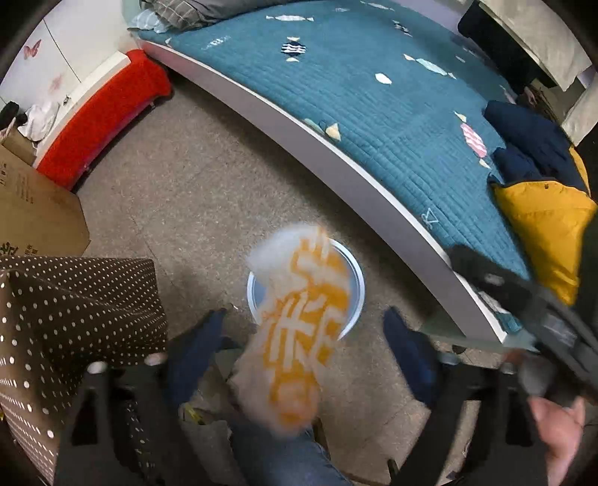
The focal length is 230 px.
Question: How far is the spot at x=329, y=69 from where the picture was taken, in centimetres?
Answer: 40.8

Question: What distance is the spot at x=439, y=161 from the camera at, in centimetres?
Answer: 35.2

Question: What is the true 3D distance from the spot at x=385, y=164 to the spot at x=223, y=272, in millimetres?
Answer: 603

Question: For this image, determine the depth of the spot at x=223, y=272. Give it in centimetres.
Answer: 74.2

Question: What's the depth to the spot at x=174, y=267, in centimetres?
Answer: 73.9

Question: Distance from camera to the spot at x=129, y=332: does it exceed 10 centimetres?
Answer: Yes

